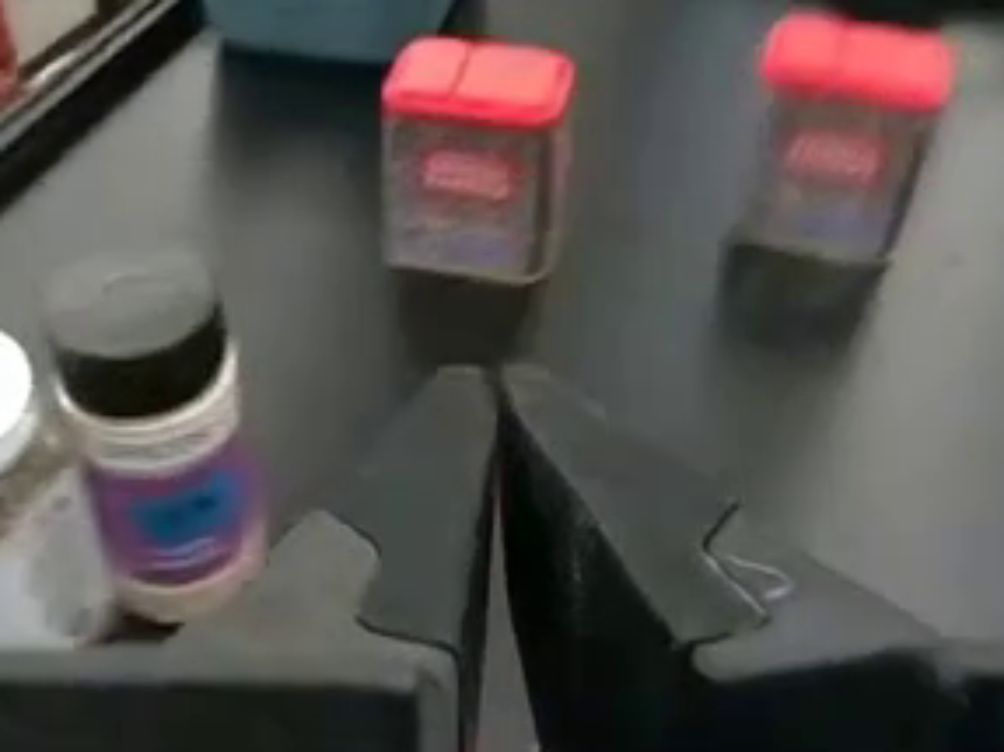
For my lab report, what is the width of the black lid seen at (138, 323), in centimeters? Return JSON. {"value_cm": 4.1}
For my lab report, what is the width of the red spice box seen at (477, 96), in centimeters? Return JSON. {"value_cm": 6.6}
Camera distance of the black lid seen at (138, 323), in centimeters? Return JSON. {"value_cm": 27.3}
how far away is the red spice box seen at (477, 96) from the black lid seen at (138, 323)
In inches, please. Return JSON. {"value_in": 7.0}
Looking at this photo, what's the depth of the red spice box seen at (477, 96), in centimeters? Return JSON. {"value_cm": 40.7}
